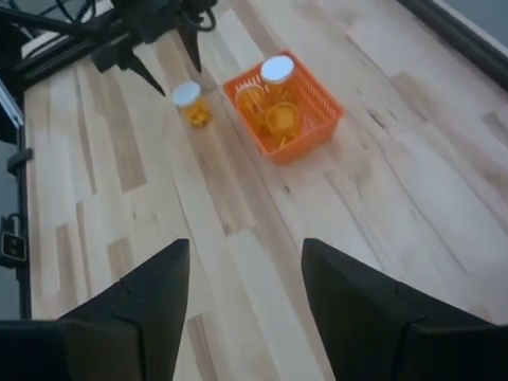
1. which direction does the orange basket at (322, 111) need to be dragged to reach the pill bottle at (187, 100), right or left?
left
2. Horizontal direction for moving the white cap at (277, 69) to the pill bottle? (left/right)
left
3. width of the pill bottle more than 0.025 metres? True or false?
true
